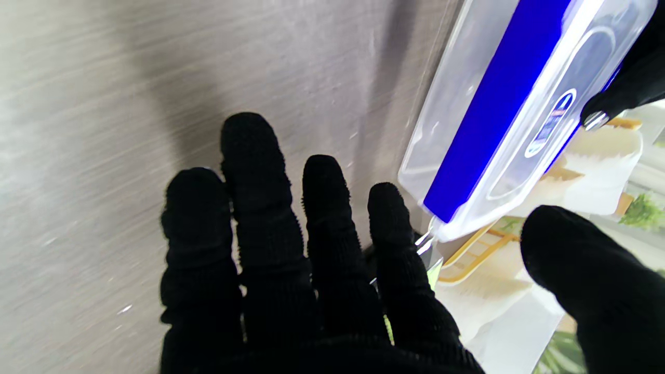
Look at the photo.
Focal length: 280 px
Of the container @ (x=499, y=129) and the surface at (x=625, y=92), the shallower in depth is the container @ (x=499, y=129).
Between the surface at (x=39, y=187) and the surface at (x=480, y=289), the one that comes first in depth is the surface at (x=39, y=187).
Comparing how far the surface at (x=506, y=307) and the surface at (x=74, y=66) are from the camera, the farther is the surface at (x=506, y=307).
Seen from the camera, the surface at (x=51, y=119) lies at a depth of 9.3 cm.
